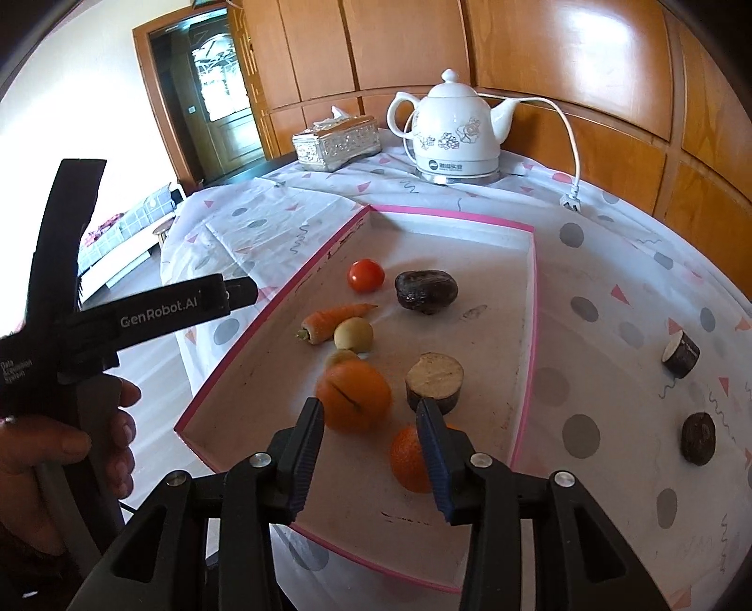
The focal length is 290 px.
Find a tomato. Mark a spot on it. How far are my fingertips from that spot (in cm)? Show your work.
Where the fingertips would meet: pixel (371, 406), depth ~ 12.9 cm
Tomato: pixel (365, 275), depth ~ 23.4 cm
Forward = object depth - fingertip depth = 23.4 - 12.9 = 10.5 cm
Right of the fingertips ~ -0.4 cm
Down from the fingertips ~ -7.9 cm
Total distance = sqrt(forward**2 + right**2 + down**2) = sqrt(10.5**2 + (-0.4)**2 + (-7.9)**2) = 13.1 cm
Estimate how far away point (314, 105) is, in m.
0.787
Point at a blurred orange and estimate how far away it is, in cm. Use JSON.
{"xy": [354, 396], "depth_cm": 14.7}
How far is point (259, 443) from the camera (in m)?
0.167
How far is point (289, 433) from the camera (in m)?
0.091
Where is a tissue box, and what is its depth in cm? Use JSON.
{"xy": [336, 142], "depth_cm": 51.4}
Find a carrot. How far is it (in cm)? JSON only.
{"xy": [335, 321], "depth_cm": 21.2}
